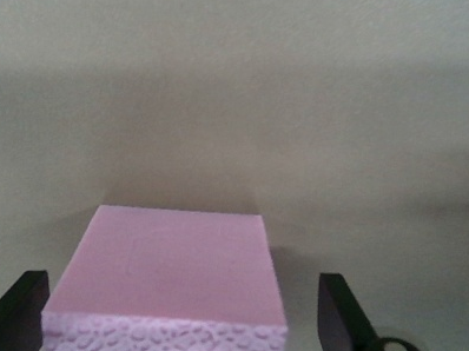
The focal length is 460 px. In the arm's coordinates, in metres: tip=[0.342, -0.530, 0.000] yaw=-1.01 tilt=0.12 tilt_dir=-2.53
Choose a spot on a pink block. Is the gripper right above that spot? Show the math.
Pink block: at (166, 285)
Going straight down, the gripper lands at: (184, 284)
Gap right in the image ≈ -0.001 m
Gap up in the image ≈ 0.028 m
Image right, in the arm's axes = (cos(yaw), sin(yaw)) = (cos(-1.01), sin(-1.01)) = (0.532, -0.847)
Image up, in the arm's axes = (-sin(yaw), cos(yaw)) = (0.847, 0.532)
Move = gap right · image right + gap up · image up = -0.001 · (0.532, -0.847) + 0.028 · (0.847, 0.532) = (0.023, 0.016) m
Goal = tip + move = (0.342, -0.530) + (0.023, 0.016) = (0.365, -0.514) m
Distance to move = √(0.023² + 0.016²) = 0.028 m
Lined up (within 0.02 m)? 0.028 ≥ 0.02, so no
